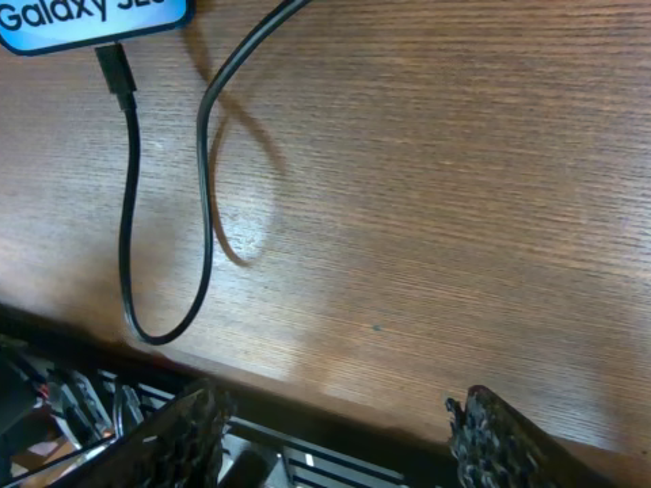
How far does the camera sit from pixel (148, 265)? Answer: 28.1 cm
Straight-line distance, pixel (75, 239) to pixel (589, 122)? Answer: 30.4 cm
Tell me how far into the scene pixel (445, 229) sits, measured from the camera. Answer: 17.9 cm
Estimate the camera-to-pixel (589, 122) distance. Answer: 13.7 cm
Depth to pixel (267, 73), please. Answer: 17.8 cm
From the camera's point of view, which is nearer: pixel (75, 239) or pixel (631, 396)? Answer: pixel (631, 396)
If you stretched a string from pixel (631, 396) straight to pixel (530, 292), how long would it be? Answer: 6.5 cm
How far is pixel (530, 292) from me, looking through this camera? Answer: 17.6 cm
